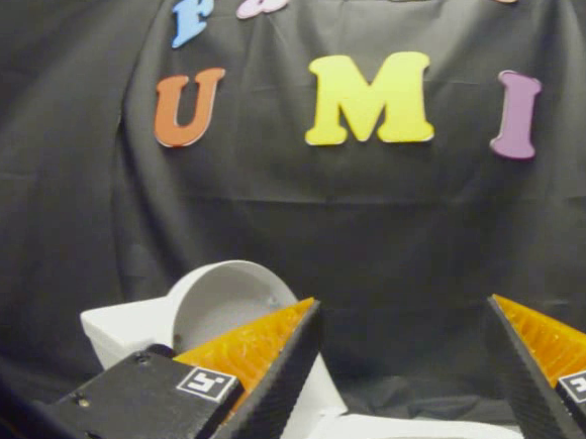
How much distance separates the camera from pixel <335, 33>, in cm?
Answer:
96.9 centimetres or so.
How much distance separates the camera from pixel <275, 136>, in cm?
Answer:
105.9 centimetres or so.
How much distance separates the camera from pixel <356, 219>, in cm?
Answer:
99.8 centimetres or so.
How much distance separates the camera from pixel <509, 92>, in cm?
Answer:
75.9 centimetres or so.
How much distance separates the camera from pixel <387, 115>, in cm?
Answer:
91.5 centimetres or so.
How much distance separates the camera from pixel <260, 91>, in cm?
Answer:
107.6 centimetres or so.
